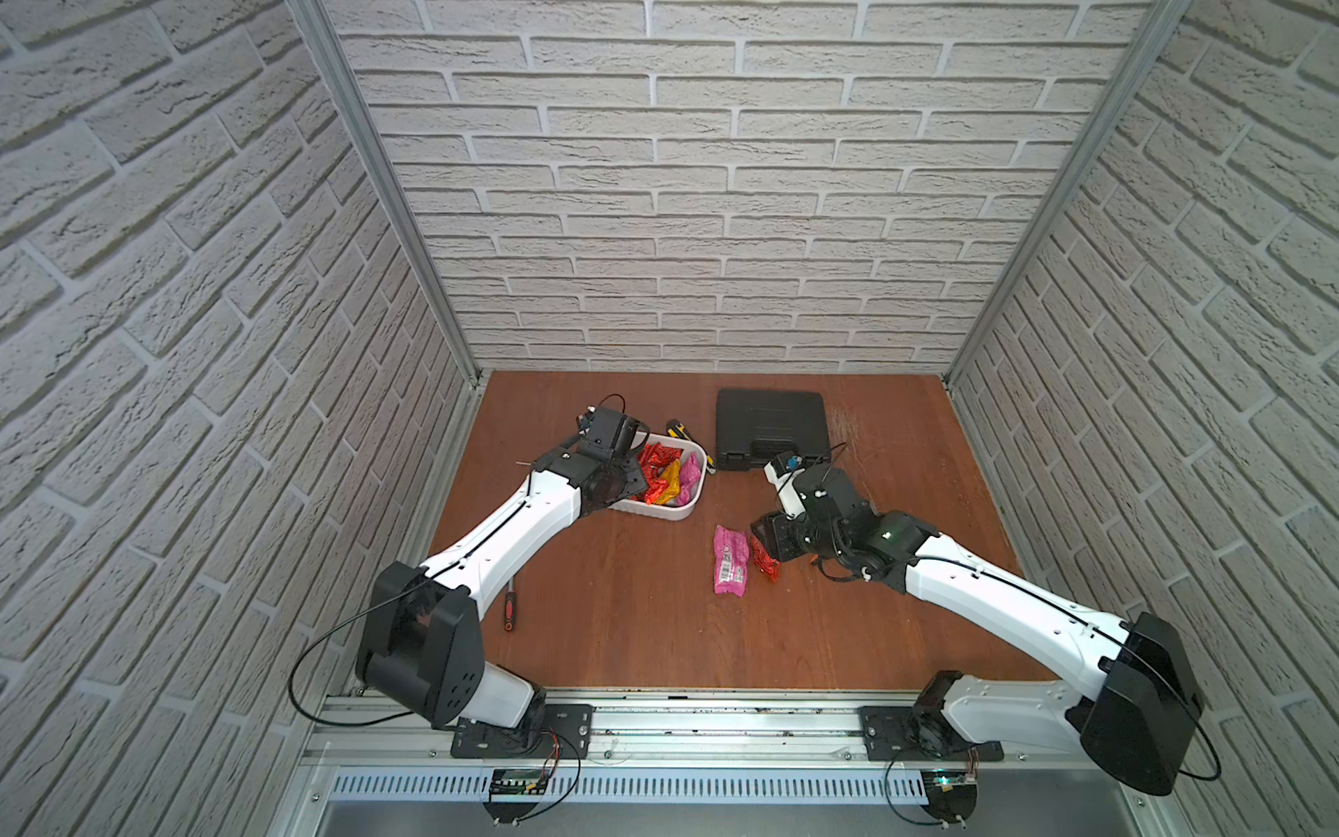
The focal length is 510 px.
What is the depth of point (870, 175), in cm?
90.3
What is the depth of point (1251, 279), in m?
0.599
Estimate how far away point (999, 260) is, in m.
1.028
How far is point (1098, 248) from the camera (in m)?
0.840
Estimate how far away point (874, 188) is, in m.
0.919
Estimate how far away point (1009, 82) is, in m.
0.785
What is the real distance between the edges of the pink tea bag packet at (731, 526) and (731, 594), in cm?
11.8
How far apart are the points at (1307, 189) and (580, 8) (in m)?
0.899
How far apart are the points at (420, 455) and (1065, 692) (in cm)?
110.1
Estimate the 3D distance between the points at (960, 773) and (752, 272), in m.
0.919
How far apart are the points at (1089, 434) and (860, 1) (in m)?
0.760
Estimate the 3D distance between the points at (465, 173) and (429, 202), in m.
0.098
